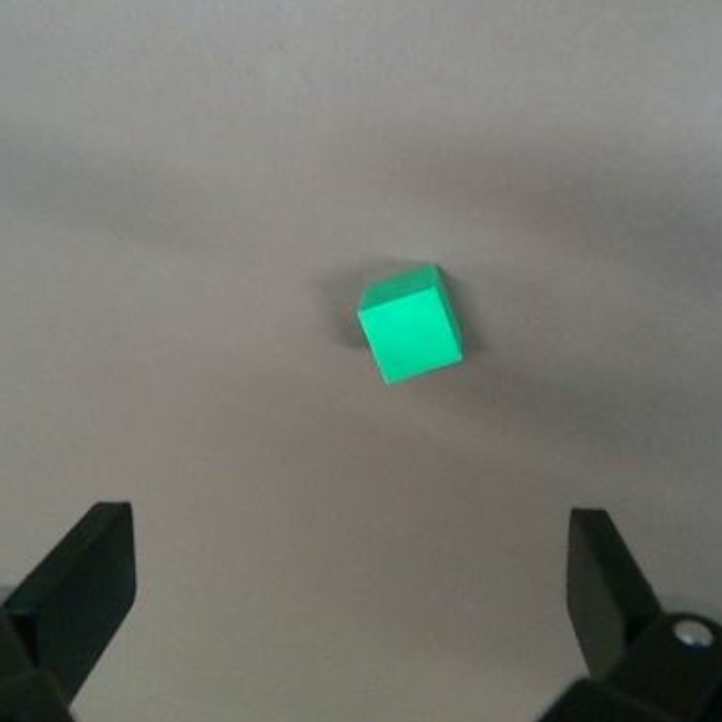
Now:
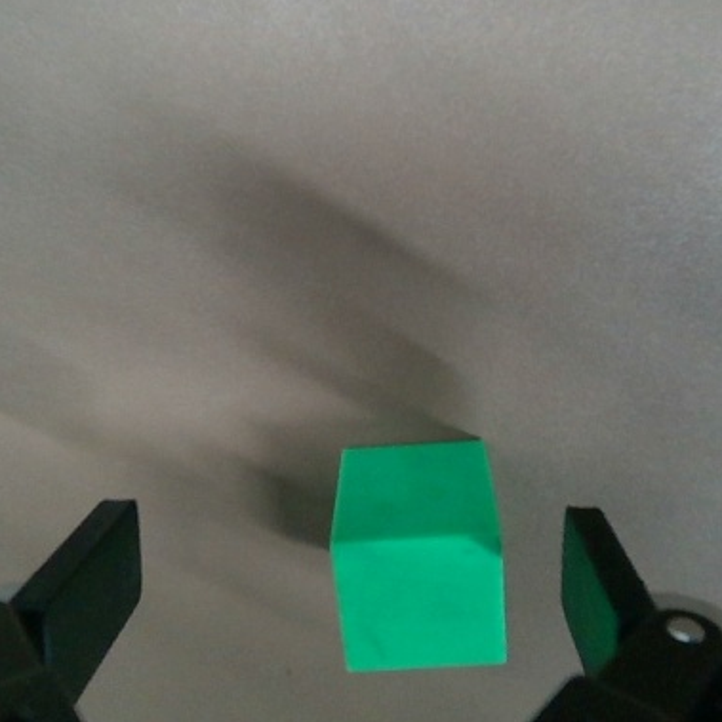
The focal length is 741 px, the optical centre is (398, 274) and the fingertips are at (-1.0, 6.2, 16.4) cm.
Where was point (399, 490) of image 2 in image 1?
[390, 286]
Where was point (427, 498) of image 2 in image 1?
[400, 290]
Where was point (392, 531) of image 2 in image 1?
[387, 299]
